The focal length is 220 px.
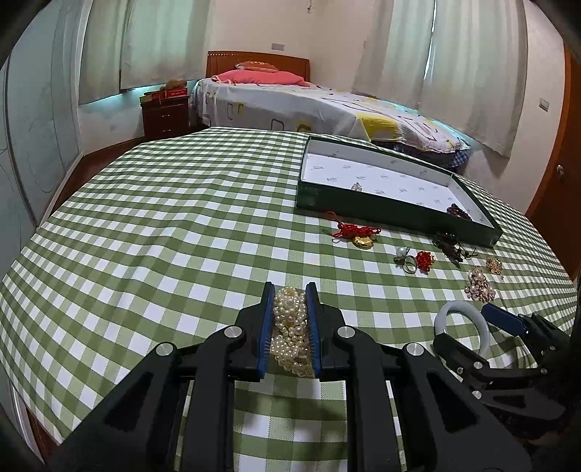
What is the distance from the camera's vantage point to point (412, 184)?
0.377m

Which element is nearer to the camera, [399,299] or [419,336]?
[419,336]

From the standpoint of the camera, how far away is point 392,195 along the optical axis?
0.322 meters

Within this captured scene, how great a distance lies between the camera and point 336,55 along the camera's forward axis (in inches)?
79.33

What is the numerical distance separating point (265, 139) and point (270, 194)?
0.780 feet

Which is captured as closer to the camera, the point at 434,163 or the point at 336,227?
the point at 336,227

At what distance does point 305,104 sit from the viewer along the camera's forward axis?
73.9 centimetres

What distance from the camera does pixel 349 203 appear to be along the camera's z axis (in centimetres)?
24.8

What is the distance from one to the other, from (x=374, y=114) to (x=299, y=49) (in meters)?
2.535

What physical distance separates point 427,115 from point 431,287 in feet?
6.459

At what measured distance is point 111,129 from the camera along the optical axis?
1563mm

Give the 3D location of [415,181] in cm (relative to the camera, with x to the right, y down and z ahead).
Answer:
(25.0, -10.6, 39.2)

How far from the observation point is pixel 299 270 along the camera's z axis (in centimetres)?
19.1

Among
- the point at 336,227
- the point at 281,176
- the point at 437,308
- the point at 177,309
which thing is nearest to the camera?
the point at 177,309

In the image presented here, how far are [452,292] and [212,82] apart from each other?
2.280 m

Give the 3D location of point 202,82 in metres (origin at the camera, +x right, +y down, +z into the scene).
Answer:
(-0.867, -1.475, 1.690)

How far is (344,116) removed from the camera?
2.037ft

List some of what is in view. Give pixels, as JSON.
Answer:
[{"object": "cream pearl bracelet", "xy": [291, 327]}, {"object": "small brooch", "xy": [357, 187]}]
